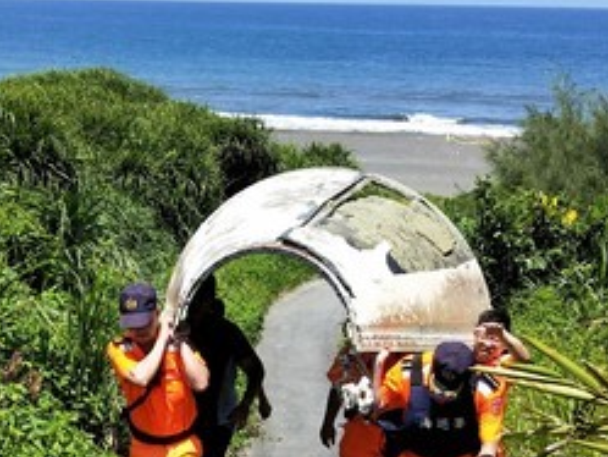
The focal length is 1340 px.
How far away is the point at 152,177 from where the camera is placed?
63.4 ft

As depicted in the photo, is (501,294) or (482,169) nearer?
(501,294)

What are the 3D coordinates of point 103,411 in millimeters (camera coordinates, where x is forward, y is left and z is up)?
(9670, 1467, -1339)

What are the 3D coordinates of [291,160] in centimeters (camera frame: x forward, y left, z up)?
(2660, 25, 133)

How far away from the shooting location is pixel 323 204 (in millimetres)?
8607

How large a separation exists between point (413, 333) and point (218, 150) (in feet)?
48.2

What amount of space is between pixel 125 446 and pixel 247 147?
560 inches

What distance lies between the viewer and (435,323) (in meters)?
8.22

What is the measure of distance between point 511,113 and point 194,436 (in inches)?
2849

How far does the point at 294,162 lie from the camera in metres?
26.5

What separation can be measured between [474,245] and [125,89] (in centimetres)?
924

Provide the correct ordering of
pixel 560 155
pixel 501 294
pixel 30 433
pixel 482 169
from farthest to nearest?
pixel 482 169 → pixel 560 155 → pixel 501 294 → pixel 30 433

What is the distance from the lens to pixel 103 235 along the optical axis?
44.3 feet

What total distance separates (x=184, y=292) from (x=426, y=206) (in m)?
1.93

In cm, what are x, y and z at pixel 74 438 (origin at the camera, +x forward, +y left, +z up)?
(863, 151, -138)

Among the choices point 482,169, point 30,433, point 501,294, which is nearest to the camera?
point 30,433

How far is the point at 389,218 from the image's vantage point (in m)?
8.80

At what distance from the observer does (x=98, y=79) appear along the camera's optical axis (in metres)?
24.3

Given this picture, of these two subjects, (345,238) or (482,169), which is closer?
(345,238)

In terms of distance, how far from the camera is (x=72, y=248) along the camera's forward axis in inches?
499

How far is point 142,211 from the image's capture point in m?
17.6

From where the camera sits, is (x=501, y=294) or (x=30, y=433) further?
(x=501, y=294)

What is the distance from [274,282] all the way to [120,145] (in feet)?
11.1
